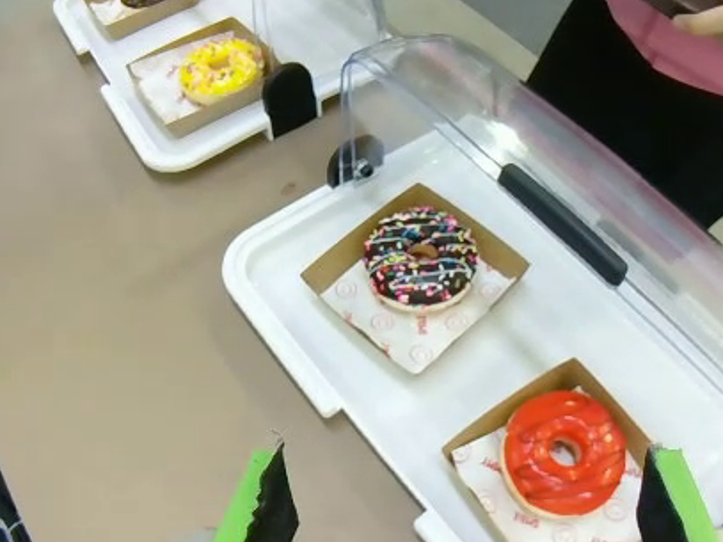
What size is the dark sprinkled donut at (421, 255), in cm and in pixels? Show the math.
Physical size ~ 9.0 cm
Edge pixels: (370, 274), (476, 243)
Apparent size = sqrt((476 - 370)**2 + (274 - 243)**2) = 110 px
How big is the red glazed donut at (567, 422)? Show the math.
Physical size ~ 8.9 cm
Edge pixels: (564, 391), (564, 514)
Apparent size = 514 - 391 = 123 px
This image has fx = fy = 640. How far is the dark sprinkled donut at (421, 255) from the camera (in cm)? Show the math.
Depth = focal length * physical size / apparent size = 640 * 9.0 / 110 = 52.4 cm
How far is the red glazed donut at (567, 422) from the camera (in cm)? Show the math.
Depth = focal length * physical size / apparent size = 640 * 8.9 / 123 = 46.3 cm
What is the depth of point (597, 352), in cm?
52.4
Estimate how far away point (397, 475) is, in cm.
44.2
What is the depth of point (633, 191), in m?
0.386
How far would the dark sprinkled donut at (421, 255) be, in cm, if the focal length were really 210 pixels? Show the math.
Depth = focal length * physical size / apparent size = 210 * 9.0 / 110 = 17.2 cm
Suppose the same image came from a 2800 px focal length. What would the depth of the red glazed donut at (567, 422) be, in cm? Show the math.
Depth = focal length * physical size / apparent size = 2800 * 8.9 / 123 = 202.6 cm
